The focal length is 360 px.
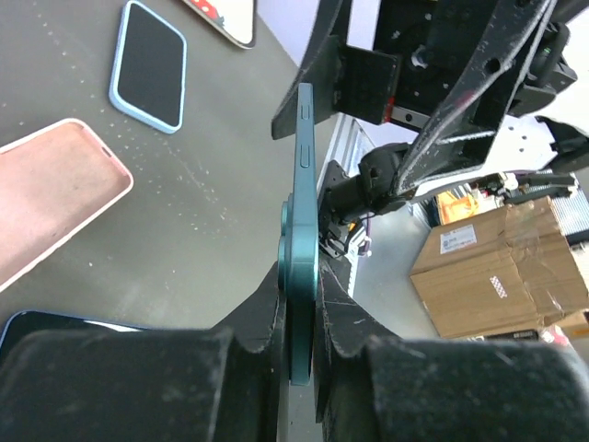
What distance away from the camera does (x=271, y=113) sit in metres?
0.564

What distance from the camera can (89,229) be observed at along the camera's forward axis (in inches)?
11.39

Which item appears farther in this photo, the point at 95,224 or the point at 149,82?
the point at 149,82

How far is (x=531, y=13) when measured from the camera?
6.90 inches

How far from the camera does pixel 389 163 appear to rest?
50.1 cm

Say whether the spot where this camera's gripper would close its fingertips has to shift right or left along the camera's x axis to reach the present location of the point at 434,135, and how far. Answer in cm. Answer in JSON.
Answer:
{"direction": "right", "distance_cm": 7.1}

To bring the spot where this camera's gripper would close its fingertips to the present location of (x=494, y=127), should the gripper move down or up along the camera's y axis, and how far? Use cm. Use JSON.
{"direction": "up", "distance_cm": 7.6}

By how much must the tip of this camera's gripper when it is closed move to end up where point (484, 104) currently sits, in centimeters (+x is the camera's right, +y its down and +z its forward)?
(11.0, -8.9, 6.4)

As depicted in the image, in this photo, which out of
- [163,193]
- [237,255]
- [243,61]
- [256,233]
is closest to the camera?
[163,193]

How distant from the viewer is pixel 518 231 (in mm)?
662

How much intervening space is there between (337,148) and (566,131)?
14.31 inches

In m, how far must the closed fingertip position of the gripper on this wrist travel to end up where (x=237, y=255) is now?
0.266

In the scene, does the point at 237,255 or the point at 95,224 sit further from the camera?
the point at 237,255

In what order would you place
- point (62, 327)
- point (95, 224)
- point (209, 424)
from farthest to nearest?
point (95, 224)
point (62, 327)
point (209, 424)

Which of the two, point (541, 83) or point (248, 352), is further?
point (541, 83)

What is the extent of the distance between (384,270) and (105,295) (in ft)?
1.628

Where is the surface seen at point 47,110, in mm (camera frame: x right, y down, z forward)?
(-210, -93, 297)

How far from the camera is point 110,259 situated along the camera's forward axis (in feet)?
0.964

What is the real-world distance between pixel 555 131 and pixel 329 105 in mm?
395

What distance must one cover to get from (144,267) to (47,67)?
0.193 metres

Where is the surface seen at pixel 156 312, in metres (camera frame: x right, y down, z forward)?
(-0.123, 0.078, 0.308)

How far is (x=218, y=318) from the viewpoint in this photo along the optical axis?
35.6 centimetres

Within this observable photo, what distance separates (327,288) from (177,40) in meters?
0.435

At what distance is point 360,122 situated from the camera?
32.51 inches

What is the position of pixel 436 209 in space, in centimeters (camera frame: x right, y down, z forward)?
(38.5, -3.4, 100.4)

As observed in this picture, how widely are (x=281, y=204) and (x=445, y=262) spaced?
389mm

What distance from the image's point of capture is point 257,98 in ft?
1.799
